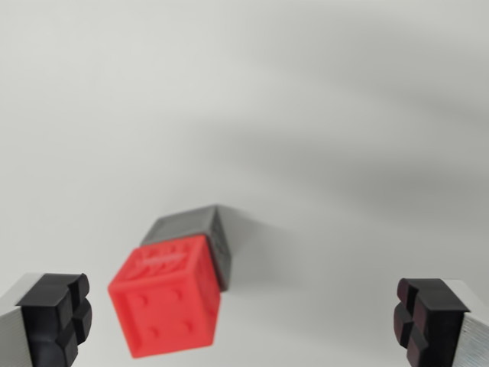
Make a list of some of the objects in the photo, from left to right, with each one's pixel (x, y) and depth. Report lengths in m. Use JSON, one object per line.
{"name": "red cube", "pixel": [165, 297], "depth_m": 0.236}
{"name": "gray cube", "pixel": [206, 221], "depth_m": 0.296}

